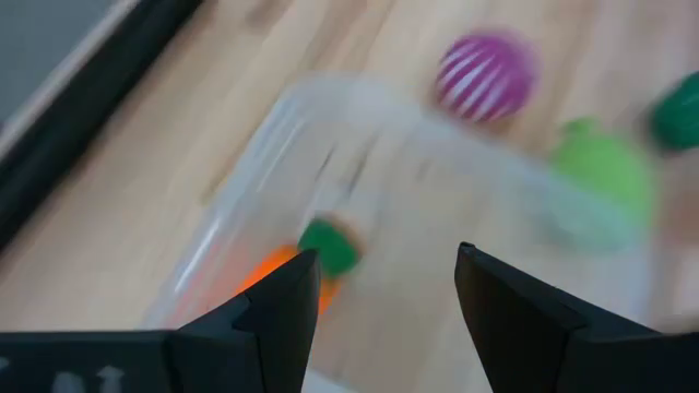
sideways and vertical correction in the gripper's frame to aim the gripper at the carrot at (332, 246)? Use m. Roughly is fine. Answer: 0.02 metres left, then 0.02 metres down
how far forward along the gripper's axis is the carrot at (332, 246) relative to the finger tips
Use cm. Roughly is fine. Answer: approximately 5 centimetres
